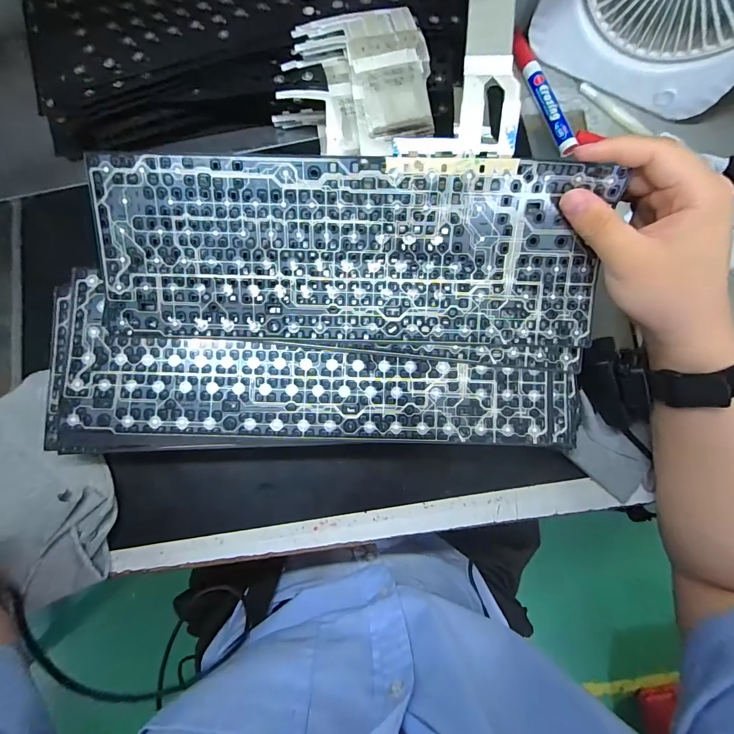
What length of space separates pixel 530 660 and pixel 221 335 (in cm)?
32.2

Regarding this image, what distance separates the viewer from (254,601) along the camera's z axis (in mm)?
460

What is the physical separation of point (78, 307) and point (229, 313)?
0.112 meters

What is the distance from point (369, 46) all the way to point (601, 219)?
224mm

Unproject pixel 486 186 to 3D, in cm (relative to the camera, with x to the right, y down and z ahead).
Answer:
(7.7, -11.6, 23.8)

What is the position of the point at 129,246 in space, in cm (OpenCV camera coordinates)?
(-16.5, -8.4, 25.7)

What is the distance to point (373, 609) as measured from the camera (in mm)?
303

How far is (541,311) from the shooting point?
0.263m

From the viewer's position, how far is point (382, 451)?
0.308 meters

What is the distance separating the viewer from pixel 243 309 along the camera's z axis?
0.869ft

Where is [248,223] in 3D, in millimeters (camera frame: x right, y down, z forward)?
(-80, -98, 252)

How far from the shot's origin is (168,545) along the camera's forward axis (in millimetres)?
296

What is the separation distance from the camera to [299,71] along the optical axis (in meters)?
0.305

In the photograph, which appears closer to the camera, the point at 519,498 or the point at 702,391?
the point at 702,391

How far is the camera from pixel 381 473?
12.06 inches

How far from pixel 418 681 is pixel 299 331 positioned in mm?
245

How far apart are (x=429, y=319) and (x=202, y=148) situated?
0.868 feet

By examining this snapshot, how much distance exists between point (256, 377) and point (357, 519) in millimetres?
143

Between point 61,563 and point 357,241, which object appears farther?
point 61,563

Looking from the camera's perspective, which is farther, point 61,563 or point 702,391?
point 61,563

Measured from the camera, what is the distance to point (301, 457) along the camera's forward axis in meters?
0.302
